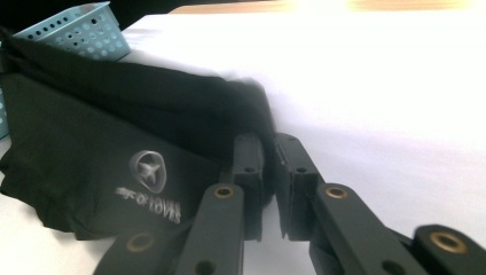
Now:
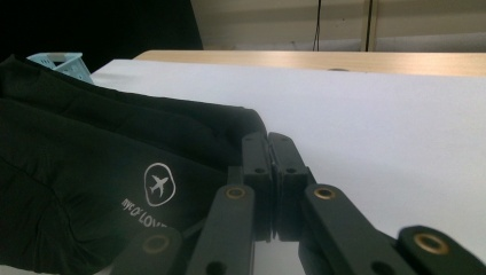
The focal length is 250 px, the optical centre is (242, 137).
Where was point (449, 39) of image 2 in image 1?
out of view
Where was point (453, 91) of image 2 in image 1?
out of view
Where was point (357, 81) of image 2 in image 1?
[426, 22]
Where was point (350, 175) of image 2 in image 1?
[411, 132]
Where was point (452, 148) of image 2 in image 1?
out of view
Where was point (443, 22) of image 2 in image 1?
out of view
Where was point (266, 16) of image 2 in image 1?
out of view
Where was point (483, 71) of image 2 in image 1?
out of view
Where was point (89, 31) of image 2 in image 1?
out of view
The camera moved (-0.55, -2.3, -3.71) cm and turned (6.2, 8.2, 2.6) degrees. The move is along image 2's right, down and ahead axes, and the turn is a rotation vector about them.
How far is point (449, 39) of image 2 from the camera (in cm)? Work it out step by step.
Match in image 1: out of view, so can't triangulate
Depth by eye: about 118.6 cm
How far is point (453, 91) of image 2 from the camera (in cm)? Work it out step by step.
Match in image 1: out of view, so can't triangulate
Depth by eye: about 27.0 cm
